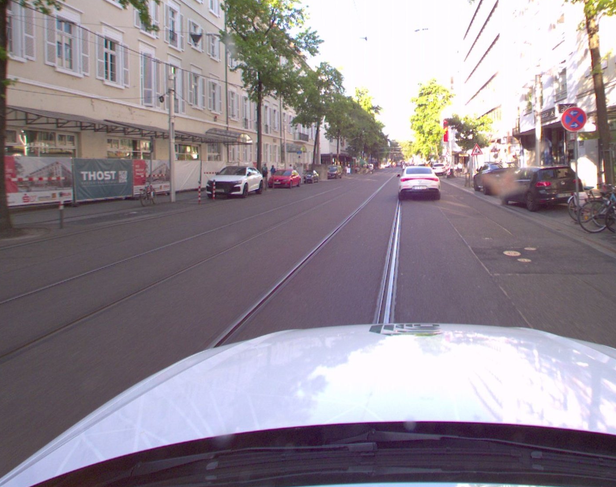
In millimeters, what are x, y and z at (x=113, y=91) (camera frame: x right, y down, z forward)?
(-9326, -7543, 22559)

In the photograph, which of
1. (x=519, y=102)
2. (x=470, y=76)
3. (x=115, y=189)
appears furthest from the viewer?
(x=470, y=76)

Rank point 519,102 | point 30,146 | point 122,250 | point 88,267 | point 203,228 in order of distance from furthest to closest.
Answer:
point 519,102
point 30,146
point 203,228
point 122,250
point 88,267

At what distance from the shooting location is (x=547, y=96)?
22.2 metres

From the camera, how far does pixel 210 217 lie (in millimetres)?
14378

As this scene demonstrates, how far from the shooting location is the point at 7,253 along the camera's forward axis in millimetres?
9968

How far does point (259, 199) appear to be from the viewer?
69.8 ft

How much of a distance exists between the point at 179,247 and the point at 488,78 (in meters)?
38.9

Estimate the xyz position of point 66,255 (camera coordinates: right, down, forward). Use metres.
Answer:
(-4.28, 0.09, 9.18)

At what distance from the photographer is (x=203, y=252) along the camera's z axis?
848 centimetres

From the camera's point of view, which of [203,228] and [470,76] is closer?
[203,228]

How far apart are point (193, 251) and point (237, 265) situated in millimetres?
1796

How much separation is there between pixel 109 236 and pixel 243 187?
41.8ft

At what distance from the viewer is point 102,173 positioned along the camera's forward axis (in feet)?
70.0

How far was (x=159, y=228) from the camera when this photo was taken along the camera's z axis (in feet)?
40.7

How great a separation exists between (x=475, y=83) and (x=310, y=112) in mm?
19834

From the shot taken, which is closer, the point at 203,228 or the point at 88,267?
the point at 88,267

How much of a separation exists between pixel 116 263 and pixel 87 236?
14.4ft

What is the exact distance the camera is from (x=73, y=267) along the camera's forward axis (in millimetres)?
7962

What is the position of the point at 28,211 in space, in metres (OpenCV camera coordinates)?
(-9.92, -1.41, 18.30)

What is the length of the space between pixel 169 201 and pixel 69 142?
4.72m

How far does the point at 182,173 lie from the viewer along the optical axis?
2772cm

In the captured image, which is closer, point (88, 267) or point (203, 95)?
point (88, 267)
